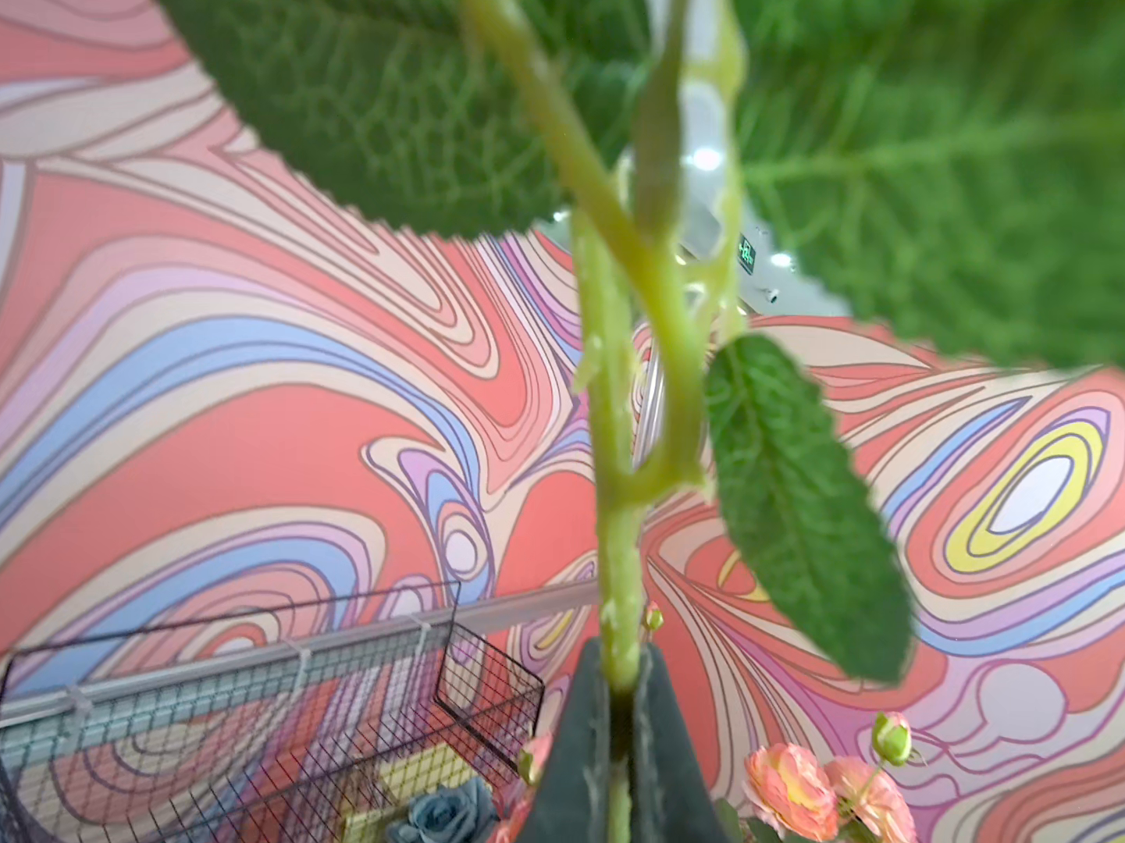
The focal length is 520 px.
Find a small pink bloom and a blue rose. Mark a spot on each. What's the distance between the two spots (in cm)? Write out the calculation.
Small pink bloom: pixel (789, 791), depth: about 38.0 cm
Blue rose: pixel (450, 817), depth: about 38.4 cm
Difference across the image: about 24.8 cm
Depth difference = 38.4 - 38.0 = 0.4 cm
Distance = sqrt(difference across the image^2 + depth difference^2) = sqrt(24.8^2 + 0.4^2) = 24.8 cm
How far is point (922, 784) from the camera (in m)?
0.690
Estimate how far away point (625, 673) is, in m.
0.080
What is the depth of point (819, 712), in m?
0.768
